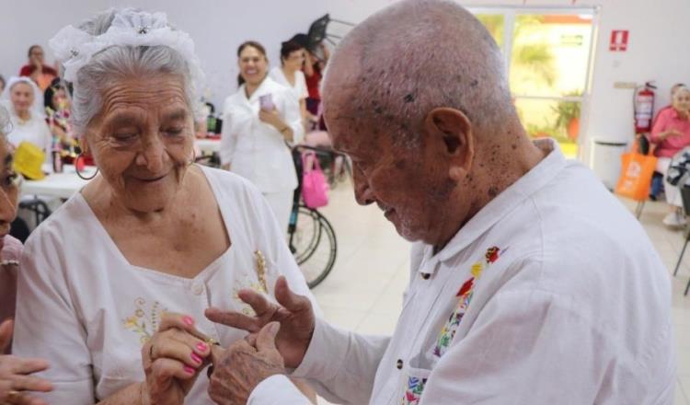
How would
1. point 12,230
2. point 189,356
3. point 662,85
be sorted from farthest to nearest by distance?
point 662,85
point 12,230
point 189,356

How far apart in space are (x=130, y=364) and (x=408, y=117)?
0.78 metres

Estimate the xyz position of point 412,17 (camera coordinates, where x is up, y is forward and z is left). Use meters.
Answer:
(0.27, 0.93, -0.10)

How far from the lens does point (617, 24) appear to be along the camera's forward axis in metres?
8.31

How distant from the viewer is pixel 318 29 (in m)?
9.14

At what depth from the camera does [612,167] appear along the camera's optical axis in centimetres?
834

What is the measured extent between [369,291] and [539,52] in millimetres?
5657

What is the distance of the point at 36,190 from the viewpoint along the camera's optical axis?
14.0 ft

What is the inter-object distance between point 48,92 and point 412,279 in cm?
669

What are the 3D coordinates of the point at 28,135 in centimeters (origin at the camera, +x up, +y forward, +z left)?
(54, 527, 258)

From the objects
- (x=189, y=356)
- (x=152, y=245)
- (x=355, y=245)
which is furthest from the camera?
(x=355, y=245)

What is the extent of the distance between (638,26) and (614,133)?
1.38m

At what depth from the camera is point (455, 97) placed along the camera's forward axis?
35.3 inches

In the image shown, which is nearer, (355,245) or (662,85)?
(355,245)

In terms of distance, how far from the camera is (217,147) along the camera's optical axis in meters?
5.91

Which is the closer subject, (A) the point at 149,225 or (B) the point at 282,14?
(A) the point at 149,225

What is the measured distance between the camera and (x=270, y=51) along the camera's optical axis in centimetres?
971

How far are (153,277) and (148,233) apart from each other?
11cm

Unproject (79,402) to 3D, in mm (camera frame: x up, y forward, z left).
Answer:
(-391, 1264, 519)

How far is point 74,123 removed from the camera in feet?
4.52

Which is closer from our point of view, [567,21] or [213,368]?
[213,368]

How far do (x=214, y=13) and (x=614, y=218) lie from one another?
9.63 m

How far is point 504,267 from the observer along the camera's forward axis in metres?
0.89
